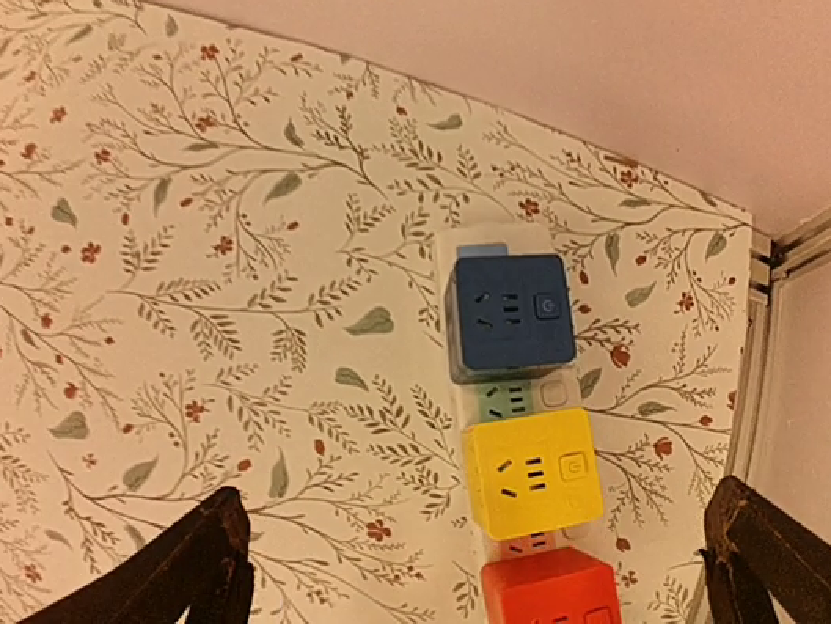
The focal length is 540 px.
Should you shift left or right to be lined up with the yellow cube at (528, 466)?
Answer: right
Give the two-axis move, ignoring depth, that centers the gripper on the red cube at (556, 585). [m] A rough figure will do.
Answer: right: 0.04, down: 0.16
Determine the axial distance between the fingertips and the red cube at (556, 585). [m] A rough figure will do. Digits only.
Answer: 0.07
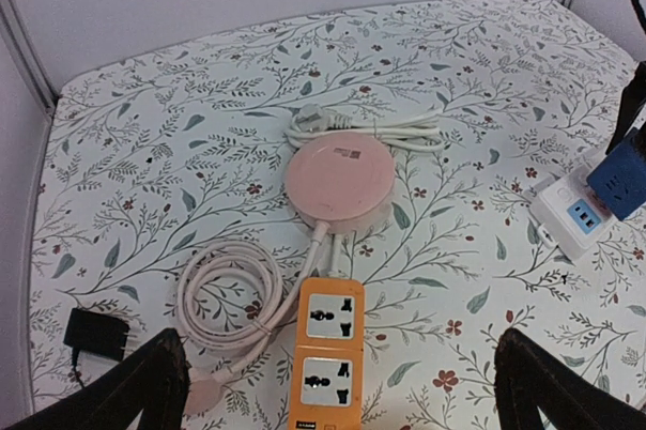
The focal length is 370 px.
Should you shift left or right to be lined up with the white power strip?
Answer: right
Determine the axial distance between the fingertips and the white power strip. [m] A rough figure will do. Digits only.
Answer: 0.20
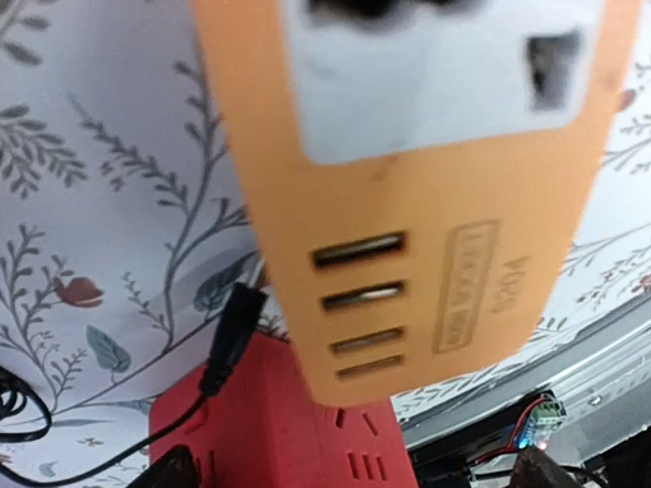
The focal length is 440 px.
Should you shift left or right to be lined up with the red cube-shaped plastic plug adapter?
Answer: left
